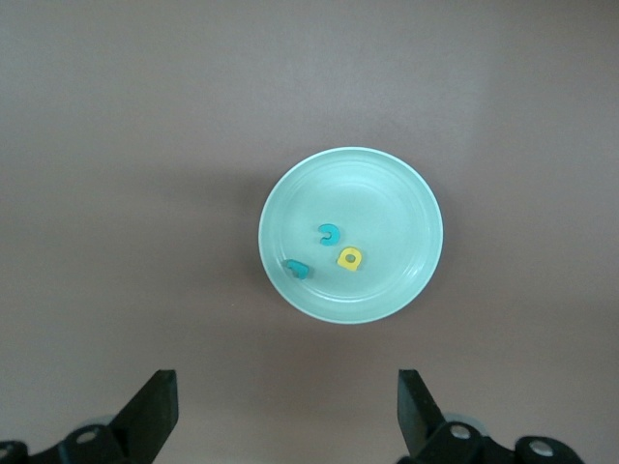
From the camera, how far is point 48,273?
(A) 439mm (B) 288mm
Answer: A
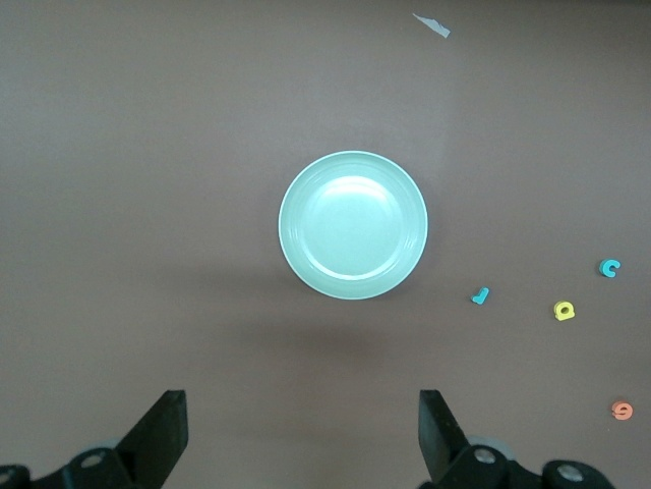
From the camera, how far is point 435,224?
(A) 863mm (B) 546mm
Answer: B
